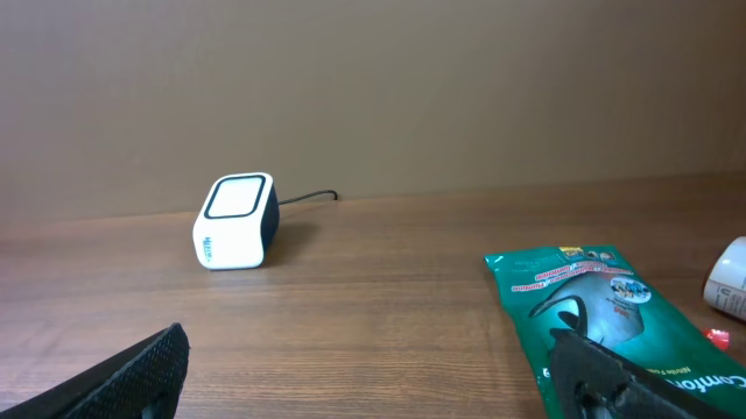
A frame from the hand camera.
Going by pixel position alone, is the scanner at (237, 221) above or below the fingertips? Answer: above
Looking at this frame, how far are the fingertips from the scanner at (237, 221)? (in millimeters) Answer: 406 millimetres
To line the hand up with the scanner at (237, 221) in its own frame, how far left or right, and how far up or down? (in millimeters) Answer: 166 millimetres left; 138 millimetres down
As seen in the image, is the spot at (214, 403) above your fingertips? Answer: no
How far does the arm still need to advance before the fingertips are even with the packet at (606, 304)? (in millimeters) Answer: 187 millimetres
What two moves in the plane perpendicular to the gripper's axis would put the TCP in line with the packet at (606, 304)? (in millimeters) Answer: 201 millimetres right; 137 millimetres down
